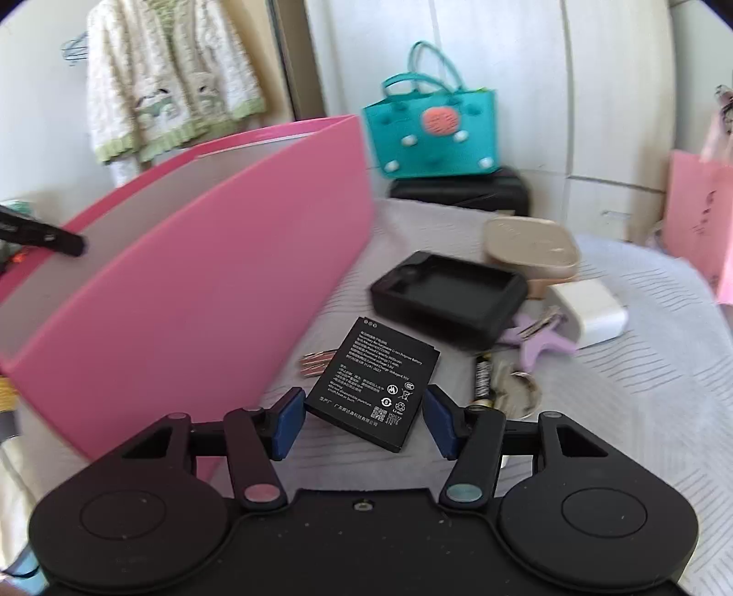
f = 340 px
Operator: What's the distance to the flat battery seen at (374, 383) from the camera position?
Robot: 5.6 inches
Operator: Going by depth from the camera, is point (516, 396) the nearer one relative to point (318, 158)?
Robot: yes
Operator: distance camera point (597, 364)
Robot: 6.4 inches
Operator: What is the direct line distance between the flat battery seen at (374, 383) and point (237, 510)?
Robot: 3.7 inches
